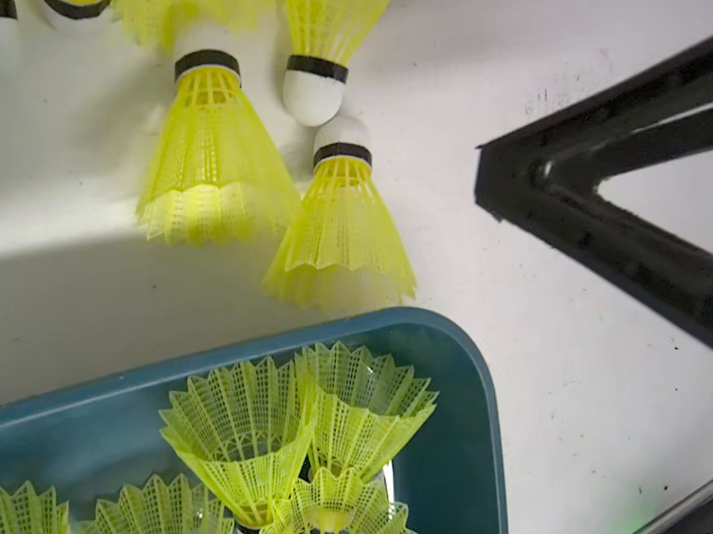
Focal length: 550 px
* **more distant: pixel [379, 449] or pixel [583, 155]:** Pixel [379, 449].
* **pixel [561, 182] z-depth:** 16cm.
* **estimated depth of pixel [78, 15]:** 19cm.
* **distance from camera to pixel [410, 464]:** 28cm.
